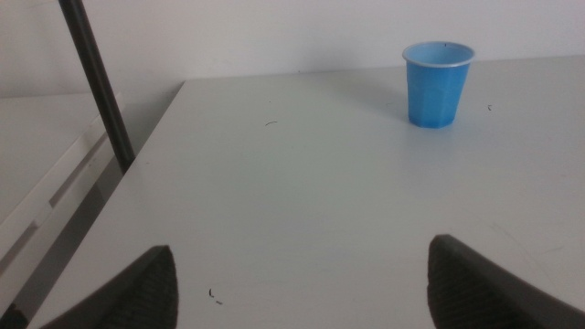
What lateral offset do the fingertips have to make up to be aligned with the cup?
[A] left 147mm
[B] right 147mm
B
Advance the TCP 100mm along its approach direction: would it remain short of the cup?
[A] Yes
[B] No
A
